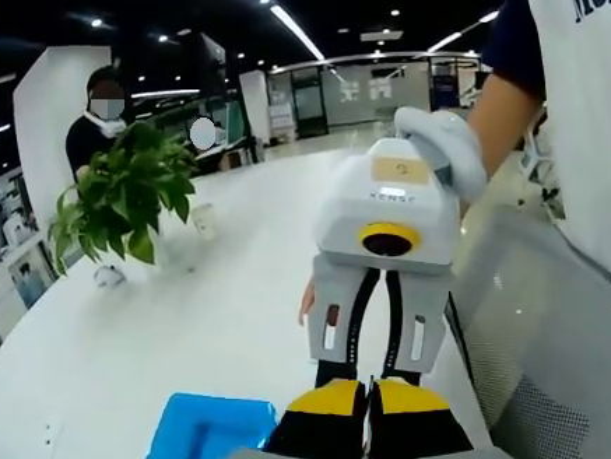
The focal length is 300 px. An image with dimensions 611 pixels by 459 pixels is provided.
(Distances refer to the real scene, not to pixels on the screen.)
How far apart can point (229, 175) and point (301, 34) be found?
13.879ft

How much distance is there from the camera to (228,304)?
479mm

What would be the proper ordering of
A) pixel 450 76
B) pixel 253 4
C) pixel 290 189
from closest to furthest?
1. pixel 290 189
2. pixel 253 4
3. pixel 450 76

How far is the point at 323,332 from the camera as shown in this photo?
0.162 m

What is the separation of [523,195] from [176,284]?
2929mm

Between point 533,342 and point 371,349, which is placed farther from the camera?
point 371,349

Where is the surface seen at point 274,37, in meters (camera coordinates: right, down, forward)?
(-0.709, -3.381, 4.428)

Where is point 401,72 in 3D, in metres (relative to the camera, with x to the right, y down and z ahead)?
(1.766, -3.186, 5.072)

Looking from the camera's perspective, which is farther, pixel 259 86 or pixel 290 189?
pixel 259 86

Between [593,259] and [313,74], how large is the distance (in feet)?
19.628

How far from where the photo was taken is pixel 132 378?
0.347 m

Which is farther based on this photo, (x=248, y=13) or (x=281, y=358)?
(x=248, y=13)

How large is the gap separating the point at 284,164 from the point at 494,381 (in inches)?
55.85

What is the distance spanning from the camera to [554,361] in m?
0.189

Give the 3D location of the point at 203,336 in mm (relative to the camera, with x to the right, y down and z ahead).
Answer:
(-162, 157, 412)

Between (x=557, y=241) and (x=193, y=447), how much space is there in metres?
0.434

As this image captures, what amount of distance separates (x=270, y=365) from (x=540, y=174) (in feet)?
7.373

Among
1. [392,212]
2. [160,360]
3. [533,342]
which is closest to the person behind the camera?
[392,212]

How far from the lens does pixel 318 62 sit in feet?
17.053

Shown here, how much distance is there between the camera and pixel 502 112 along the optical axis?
0.795 feet

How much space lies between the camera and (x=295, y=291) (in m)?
0.472

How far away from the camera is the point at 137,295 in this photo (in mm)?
570

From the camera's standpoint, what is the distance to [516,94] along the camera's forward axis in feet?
0.768
